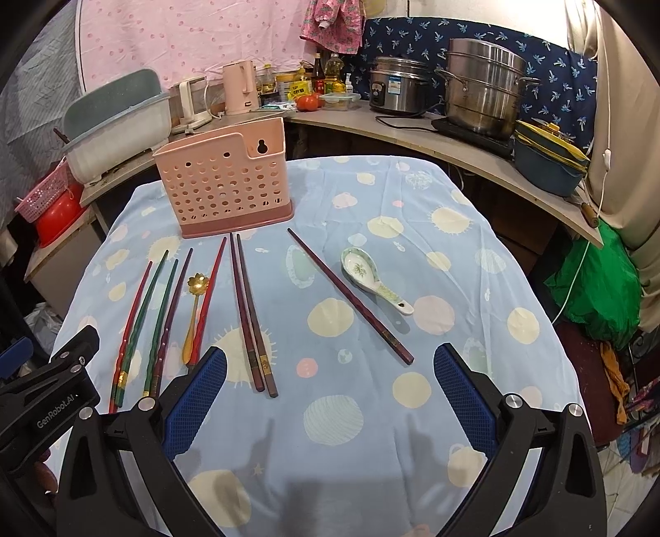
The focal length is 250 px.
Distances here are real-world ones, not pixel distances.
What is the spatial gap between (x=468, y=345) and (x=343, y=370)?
0.413 feet

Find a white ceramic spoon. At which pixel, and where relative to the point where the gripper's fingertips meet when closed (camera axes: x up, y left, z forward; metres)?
(369,277), offset (0.037, -0.042, 0.159)

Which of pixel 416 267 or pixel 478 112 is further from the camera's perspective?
pixel 478 112

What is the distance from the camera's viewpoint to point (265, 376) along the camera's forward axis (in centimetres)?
20.7

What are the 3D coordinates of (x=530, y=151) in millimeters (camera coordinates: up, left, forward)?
(318, -500, 439)

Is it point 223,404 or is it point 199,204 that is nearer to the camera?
point 223,404

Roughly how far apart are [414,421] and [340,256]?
20.6 centimetres

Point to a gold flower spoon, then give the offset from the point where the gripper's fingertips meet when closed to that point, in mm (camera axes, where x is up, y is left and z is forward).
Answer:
[194,314], offset (-5, 156, 129)

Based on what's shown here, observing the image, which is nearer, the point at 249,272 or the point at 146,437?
the point at 146,437

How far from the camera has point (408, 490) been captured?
0.136m

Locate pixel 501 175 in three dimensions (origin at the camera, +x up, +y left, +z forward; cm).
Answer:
(25.2, -41.8, 49.1)

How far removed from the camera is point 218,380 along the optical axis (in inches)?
3.89

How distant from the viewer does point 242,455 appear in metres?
0.159

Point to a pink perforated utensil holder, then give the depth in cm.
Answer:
[225,186], 31.3 cm

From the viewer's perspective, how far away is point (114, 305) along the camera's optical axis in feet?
0.854

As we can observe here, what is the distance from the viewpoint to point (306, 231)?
13.79 inches

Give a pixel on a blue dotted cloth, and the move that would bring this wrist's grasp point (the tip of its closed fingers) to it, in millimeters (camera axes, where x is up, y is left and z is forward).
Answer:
(413, 248), offset (75, -104, 189)

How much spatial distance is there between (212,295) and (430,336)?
24.3cm

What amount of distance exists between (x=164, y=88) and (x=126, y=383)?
107.0 centimetres

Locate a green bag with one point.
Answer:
[598, 277]

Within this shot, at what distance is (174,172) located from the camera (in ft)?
0.925

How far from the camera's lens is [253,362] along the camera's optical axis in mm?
217
